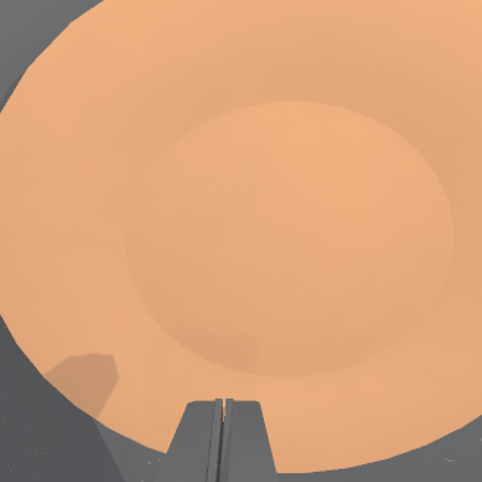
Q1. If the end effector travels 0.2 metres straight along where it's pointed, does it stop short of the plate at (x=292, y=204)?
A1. Nope.

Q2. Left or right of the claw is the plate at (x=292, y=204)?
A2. Right.

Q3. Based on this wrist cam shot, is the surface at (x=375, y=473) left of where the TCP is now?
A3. Nope.

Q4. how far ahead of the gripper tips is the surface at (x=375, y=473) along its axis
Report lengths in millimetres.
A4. 107 millimetres.

